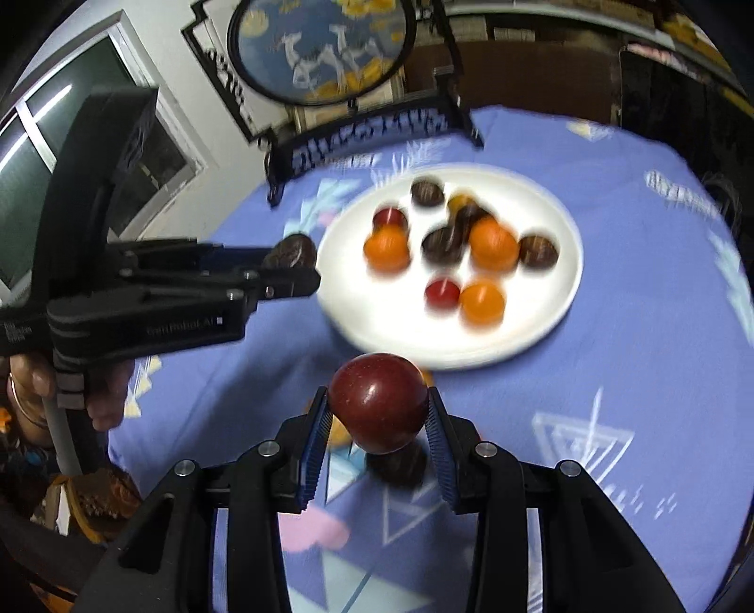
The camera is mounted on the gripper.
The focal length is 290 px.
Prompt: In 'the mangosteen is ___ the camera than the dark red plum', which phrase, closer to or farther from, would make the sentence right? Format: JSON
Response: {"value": "farther from"}

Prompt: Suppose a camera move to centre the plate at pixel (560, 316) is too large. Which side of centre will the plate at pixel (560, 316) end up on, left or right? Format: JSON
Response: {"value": "left"}

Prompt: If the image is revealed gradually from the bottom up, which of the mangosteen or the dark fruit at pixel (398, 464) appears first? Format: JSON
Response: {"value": "the dark fruit"}

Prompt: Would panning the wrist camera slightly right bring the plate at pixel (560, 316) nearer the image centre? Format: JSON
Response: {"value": "yes"}

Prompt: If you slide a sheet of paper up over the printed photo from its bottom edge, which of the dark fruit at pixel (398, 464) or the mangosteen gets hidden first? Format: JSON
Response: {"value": "the dark fruit"}

